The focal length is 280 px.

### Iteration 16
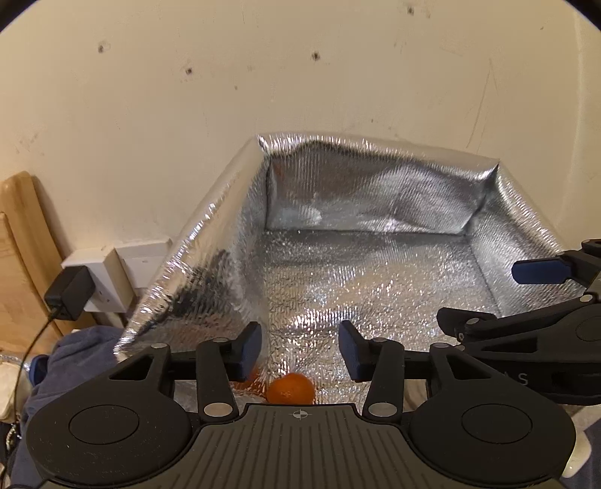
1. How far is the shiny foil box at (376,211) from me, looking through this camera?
0.280 m
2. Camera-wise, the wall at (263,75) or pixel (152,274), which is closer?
The wall at (263,75)
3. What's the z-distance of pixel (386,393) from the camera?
0.067 m
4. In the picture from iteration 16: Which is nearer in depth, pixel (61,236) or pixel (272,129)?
Pixel (272,129)

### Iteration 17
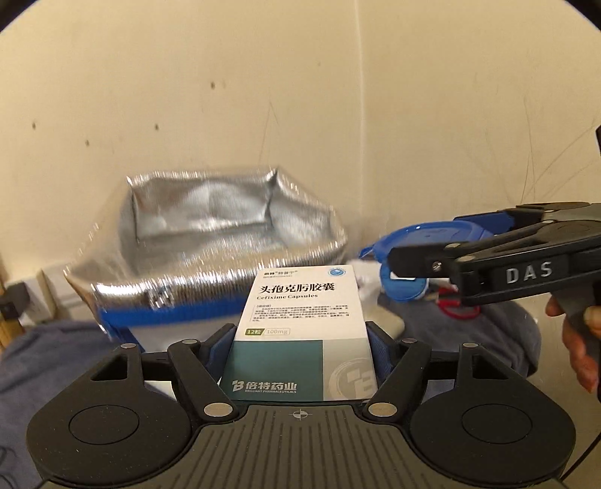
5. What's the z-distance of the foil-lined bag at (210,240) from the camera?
0.478 m
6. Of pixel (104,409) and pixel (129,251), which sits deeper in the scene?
Pixel (129,251)
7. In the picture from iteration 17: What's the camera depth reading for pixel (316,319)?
0.142 m
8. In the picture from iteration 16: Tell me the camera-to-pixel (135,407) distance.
0.054 m
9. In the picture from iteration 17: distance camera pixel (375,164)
0.579 m
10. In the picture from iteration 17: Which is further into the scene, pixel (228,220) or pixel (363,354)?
Pixel (228,220)
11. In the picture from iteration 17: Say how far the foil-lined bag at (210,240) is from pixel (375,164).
0.384 m
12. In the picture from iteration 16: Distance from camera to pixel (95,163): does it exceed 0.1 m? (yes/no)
Yes
